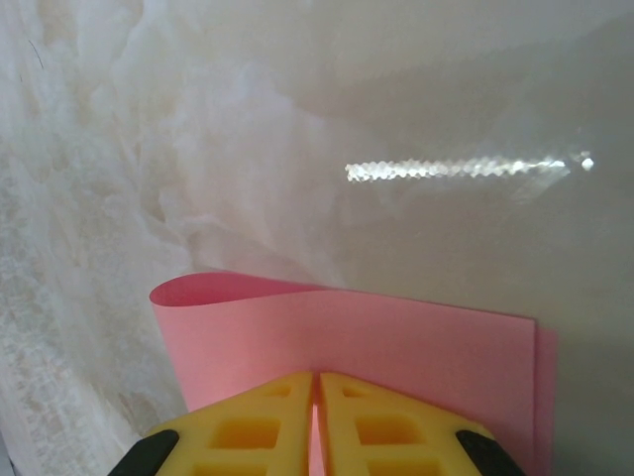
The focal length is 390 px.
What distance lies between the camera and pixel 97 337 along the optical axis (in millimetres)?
187

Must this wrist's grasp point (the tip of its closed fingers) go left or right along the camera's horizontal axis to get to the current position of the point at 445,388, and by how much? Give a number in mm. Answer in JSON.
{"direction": "right", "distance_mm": 23}

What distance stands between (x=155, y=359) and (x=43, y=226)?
105 mm

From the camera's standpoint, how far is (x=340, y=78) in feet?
0.23

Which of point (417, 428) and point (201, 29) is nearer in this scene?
point (417, 428)

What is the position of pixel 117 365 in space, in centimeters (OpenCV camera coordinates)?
(-9.3, 5.7, 17.9)

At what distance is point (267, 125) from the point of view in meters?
0.08

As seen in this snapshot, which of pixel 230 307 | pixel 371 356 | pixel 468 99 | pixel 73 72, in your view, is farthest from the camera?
pixel 73 72

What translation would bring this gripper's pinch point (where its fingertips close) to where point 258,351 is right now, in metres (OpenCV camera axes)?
(-0.016, -0.007, 0.008)

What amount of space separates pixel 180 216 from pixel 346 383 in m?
0.07

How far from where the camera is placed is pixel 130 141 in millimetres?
121

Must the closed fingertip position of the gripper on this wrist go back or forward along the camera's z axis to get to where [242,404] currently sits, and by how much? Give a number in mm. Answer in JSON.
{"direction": "back", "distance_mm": 20}

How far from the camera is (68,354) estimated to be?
22.7 cm

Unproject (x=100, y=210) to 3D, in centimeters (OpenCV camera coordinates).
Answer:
(-8.3, -1.2, 14.8)

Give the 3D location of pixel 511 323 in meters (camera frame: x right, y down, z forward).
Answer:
(0.031, 0.013, 0.062)

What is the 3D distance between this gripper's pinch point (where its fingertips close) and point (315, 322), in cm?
1.9

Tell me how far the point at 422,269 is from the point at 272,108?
45 millimetres

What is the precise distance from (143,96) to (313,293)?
0.08 m

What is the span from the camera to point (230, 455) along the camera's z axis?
0.06 meters

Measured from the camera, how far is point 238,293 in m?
0.10

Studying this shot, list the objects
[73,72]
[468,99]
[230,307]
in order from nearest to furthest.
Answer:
[468,99] < [230,307] < [73,72]

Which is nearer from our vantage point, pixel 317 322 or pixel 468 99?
pixel 468 99

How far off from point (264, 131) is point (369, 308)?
0.143 ft

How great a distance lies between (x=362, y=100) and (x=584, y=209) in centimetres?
3.9

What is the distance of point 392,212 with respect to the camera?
0.07m

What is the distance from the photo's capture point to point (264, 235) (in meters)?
0.09

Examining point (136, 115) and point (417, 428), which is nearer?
point (417, 428)
